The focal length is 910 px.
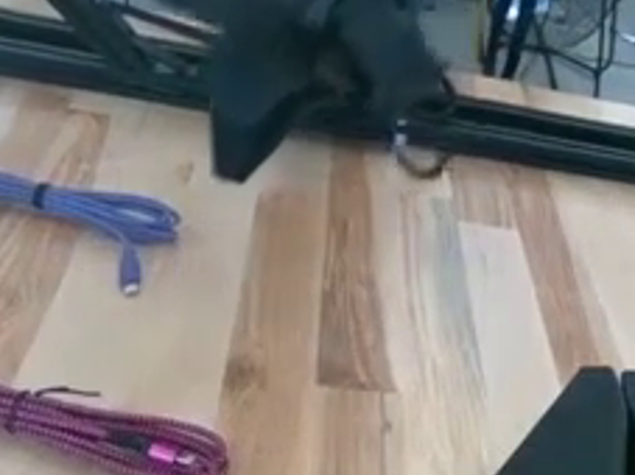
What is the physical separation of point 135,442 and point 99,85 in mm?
347

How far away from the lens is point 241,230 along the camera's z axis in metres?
0.545

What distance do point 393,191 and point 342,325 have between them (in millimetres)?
153

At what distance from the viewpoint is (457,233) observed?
1.892 ft

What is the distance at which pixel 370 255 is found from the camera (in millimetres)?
544

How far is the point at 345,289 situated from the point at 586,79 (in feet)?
9.835

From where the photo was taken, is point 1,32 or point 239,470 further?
point 1,32

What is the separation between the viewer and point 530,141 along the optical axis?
0.681 meters

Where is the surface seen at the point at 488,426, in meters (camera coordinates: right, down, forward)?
(0.082, 0.091, 0.430)

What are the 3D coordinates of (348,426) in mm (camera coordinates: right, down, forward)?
(16, 86, 421)

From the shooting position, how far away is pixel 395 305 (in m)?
0.504

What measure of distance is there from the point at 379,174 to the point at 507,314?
162mm

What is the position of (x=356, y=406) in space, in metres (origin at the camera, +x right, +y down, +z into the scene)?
(0.020, 0.079, 0.432)

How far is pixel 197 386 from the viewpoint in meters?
0.432

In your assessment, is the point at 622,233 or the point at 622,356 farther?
the point at 622,233

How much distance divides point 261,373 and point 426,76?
0.572 feet

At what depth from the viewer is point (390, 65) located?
1.552 feet

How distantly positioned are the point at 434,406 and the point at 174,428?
124mm

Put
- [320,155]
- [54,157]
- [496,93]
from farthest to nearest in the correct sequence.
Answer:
1. [496,93]
2. [320,155]
3. [54,157]

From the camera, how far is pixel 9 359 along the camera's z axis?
43.2 centimetres

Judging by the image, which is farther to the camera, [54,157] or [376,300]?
[54,157]

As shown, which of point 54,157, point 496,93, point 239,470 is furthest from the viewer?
point 496,93

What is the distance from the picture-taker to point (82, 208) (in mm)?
524
